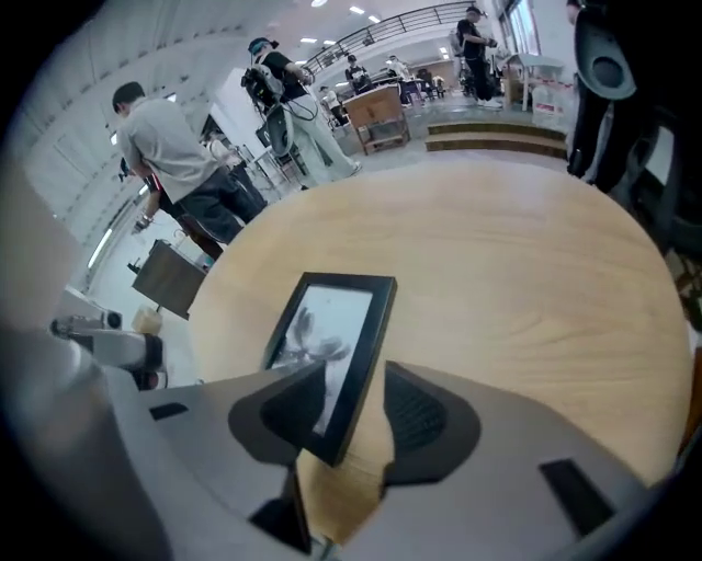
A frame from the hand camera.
Calculate the distance from the surface at 251,163 to the surface at 497,250. Measure in centimeters. Answer in JSON. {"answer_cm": 440.0}
Let me know the depth of the surface at 251,163. Measure in centimeters. Answer in JSON. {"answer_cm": 281.5}
Find the depth of the surface at 276,307. Measure in centimeters. Answer in JSON. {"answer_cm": 20.4}
